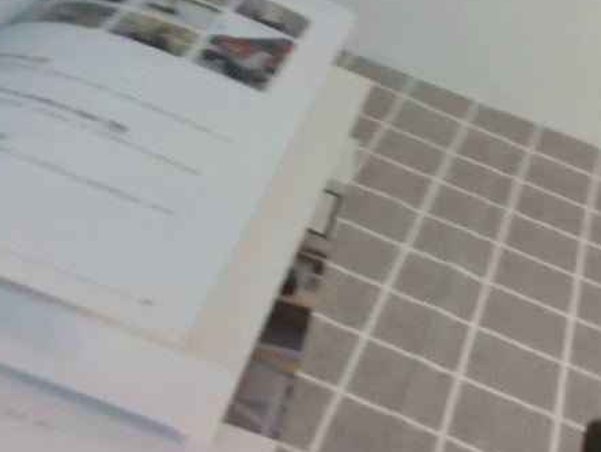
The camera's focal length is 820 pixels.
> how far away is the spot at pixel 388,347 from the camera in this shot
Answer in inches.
15.5
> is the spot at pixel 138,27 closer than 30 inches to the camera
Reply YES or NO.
YES
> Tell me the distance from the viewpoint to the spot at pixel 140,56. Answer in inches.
15.8
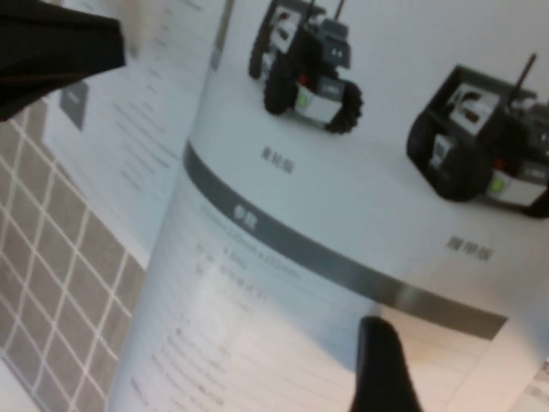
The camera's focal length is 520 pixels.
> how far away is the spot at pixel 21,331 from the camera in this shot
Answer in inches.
17.9
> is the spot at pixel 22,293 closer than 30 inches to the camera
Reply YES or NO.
YES
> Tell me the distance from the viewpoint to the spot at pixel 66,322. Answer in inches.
15.9
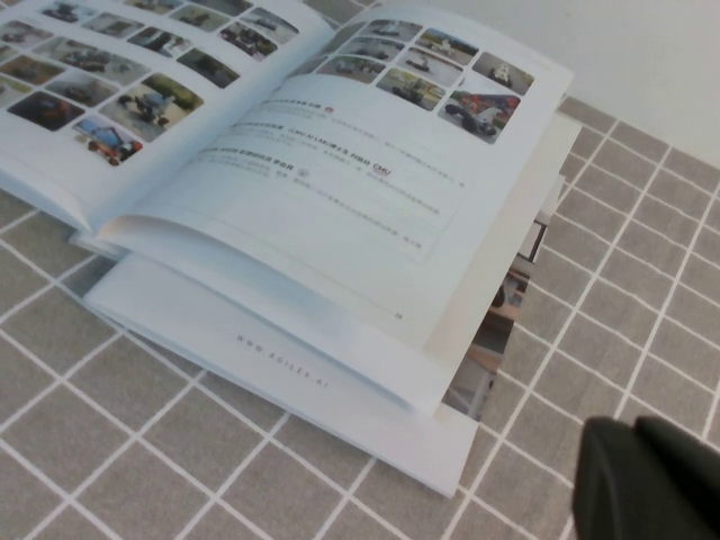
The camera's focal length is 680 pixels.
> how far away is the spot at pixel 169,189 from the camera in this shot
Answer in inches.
14.7
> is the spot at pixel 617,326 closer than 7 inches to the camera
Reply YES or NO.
NO
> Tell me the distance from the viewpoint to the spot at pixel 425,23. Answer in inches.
19.7
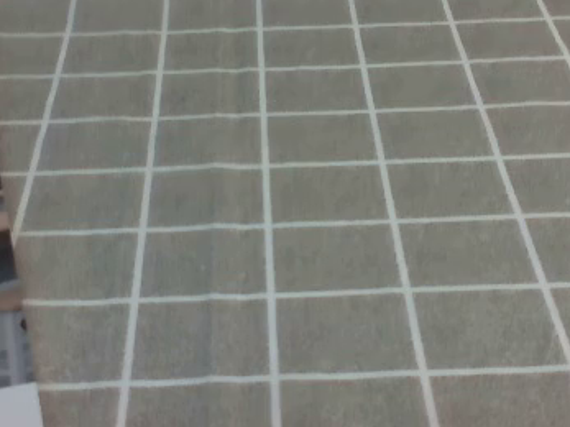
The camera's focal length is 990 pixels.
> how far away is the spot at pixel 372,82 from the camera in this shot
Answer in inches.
18.7
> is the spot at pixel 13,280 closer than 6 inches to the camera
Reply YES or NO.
NO
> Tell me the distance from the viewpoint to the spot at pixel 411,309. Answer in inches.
14.0
